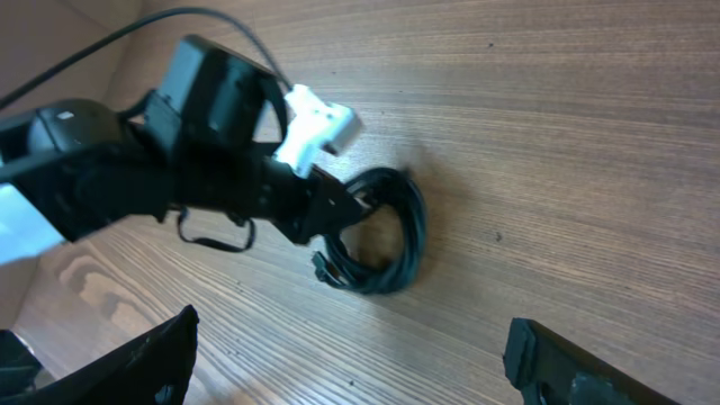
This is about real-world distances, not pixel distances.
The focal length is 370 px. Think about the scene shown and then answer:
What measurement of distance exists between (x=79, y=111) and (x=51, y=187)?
0.184 feet

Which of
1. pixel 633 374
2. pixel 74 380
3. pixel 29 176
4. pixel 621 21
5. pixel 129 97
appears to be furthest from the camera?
pixel 129 97

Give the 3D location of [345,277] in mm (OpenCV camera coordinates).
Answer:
(-11, 82, 395)

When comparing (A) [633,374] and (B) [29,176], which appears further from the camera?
(A) [633,374]

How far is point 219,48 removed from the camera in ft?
0.776

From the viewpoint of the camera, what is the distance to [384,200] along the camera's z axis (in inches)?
15.98

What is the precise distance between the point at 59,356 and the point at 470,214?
2.512ft

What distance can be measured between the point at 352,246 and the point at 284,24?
0.390m

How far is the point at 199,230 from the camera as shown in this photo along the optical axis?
557mm

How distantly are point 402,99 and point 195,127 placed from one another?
0.265 metres

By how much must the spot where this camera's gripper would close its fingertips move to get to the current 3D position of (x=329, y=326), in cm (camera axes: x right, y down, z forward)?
(-3.1, 10.6, 31.6)

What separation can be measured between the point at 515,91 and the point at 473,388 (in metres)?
0.293

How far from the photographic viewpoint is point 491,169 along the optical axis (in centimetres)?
36.9

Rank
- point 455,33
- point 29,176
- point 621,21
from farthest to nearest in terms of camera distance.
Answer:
point 455,33 > point 621,21 > point 29,176

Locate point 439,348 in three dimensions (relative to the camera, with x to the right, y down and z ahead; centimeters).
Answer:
(8.0, 14.1, 35.0)

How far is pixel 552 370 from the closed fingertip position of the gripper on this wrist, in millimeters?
45

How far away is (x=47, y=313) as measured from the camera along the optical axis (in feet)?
2.332

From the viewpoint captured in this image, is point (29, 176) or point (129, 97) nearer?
point (29, 176)

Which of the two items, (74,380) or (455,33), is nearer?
(74,380)

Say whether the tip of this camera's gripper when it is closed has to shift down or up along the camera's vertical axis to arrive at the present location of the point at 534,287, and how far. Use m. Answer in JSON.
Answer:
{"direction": "down", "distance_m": 0.042}

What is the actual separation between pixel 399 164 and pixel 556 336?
348 mm

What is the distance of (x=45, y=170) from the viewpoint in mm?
191

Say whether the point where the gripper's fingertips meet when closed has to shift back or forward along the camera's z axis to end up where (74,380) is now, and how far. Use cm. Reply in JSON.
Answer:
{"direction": "back", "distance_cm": 3.5}

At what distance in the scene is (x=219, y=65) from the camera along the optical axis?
0.239 m

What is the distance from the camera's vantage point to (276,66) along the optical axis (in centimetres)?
54.5

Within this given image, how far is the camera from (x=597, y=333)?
0.964ft

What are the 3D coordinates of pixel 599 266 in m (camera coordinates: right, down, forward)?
(0.205, 0.054, 0.305)
